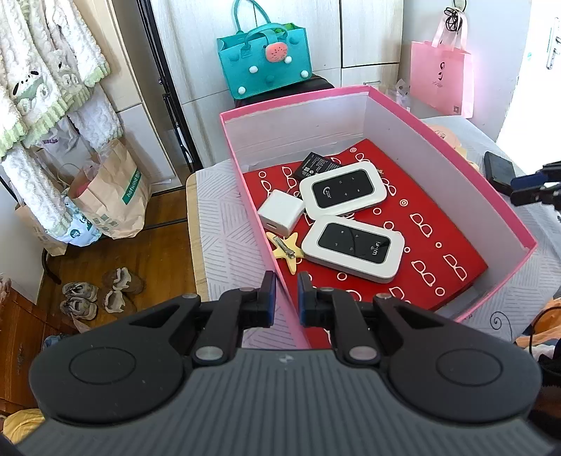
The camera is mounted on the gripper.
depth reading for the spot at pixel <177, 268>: 105 centimetres.
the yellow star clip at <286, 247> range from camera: 26 centimetres.
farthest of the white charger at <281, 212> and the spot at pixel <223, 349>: The white charger at <281, 212>.
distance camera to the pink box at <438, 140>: 23 centimetres.
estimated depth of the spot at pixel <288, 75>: 81 centimetres.
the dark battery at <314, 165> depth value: 34 centimetres.
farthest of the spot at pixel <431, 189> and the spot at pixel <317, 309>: The spot at pixel <431, 189>.
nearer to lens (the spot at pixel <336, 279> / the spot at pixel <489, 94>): The spot at pixel <336, 279>.
